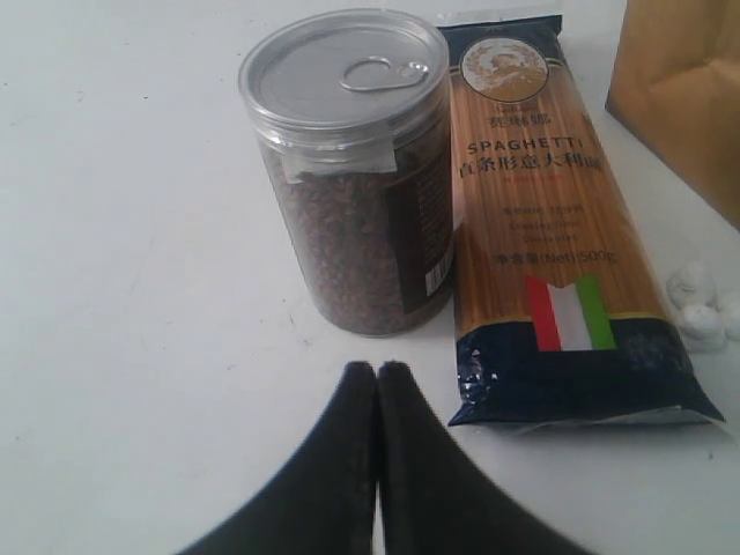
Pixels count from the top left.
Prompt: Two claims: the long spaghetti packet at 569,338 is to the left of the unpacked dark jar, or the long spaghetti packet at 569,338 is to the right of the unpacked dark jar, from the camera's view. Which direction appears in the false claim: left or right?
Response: left

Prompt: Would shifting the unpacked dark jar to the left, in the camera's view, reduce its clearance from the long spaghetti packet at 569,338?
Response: no

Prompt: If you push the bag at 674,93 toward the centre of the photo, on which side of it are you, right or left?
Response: right

